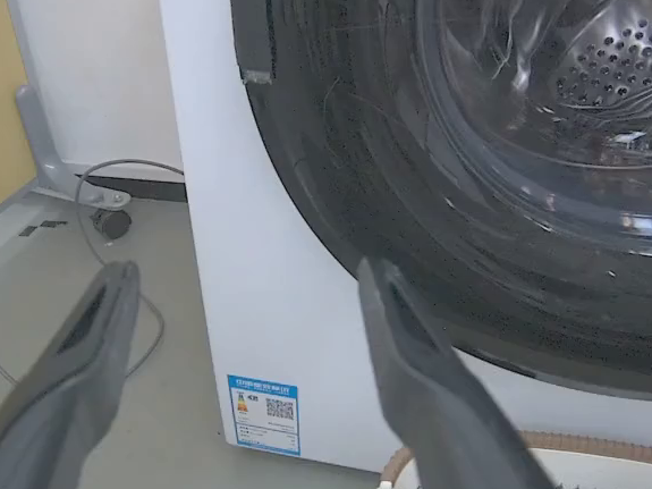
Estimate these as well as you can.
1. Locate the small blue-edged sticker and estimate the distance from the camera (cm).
(265,413), 53.9 cm
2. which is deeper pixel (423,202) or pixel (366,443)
Pixel (366,443)
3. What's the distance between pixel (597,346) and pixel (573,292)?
4.0 cm
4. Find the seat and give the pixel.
I can't tell, because I don't see any seat.
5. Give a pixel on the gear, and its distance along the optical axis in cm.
I can't spot any gear.
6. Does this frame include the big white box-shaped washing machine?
Yep
